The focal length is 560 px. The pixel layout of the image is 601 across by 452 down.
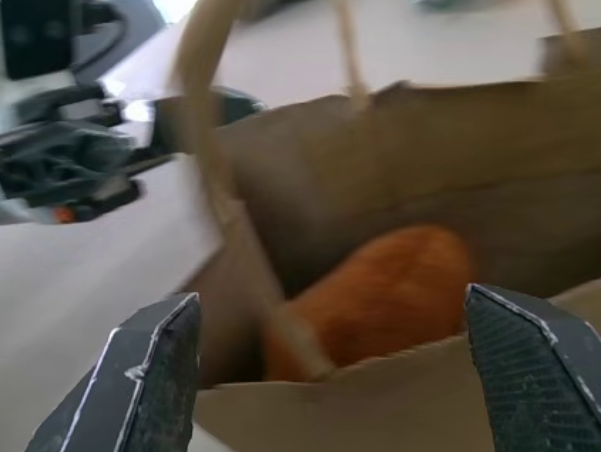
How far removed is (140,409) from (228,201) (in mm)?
83

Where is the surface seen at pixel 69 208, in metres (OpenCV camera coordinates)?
(-0.106, -0.008, 0.253)

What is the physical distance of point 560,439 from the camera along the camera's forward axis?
0.07m

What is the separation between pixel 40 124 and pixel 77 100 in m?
0.02

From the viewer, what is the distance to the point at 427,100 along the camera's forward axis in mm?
229

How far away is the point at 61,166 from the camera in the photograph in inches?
9.12

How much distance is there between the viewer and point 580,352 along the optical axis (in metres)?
0.07

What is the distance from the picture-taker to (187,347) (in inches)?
3.49

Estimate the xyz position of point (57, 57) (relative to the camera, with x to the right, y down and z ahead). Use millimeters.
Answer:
(-115, -79, 262)

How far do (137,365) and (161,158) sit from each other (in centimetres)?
22.6

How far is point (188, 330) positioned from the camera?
0.09 metres

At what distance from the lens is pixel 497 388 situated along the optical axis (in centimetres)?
9.0

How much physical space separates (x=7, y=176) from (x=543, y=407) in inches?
8.85

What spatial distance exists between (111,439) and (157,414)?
0.01 meters

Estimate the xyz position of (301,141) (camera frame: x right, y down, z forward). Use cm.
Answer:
(0.0, -3.5, 23.6)

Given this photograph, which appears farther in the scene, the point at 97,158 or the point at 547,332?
the point at 97,158

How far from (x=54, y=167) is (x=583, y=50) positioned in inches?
8.38

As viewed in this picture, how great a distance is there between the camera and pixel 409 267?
0.20m

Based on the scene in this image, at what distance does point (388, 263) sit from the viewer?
0.680 feet
